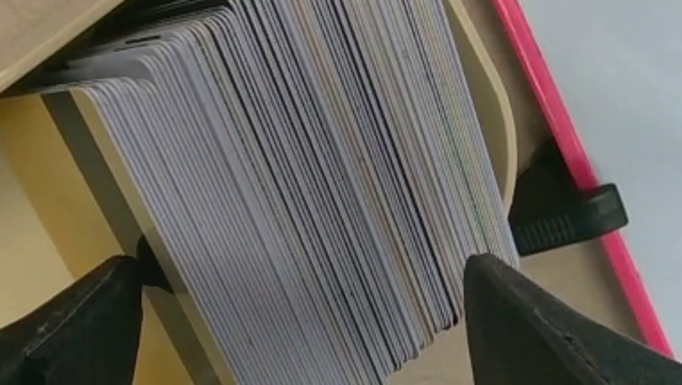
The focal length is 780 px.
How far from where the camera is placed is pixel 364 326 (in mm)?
152

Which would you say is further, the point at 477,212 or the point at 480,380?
the point at 477,212

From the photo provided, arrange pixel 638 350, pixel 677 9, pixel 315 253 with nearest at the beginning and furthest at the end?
pixel 638 350, pixel 315 253, pixel 677 9

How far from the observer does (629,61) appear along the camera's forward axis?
0.676 feet

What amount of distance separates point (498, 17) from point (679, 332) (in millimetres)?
113

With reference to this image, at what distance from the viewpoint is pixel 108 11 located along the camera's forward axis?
167mm

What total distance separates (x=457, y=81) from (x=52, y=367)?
94 millimetres

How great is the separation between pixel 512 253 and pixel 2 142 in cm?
11.2

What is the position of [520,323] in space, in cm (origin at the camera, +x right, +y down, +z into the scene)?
(2.5, 1.9, 11.1)

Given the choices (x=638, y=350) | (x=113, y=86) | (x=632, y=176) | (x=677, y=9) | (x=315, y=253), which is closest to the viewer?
(x=638, y=350)

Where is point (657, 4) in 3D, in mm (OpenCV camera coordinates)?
(80, -47, 198)

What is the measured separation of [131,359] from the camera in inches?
5.43

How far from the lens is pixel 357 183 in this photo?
0.145 meters

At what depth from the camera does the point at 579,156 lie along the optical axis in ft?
0.713

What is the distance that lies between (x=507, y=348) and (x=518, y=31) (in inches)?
4.30

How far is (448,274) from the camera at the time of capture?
0.160 meters

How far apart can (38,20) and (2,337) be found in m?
0.093

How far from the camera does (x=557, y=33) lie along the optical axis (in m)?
0.205

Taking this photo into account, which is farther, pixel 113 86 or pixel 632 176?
pixel 632 176

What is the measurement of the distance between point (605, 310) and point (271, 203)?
0.577 ft

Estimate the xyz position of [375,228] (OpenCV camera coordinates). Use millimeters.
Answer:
(6, 7, 149)

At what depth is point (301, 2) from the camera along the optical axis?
133 millimetres

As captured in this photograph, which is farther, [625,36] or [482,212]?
[625,36]
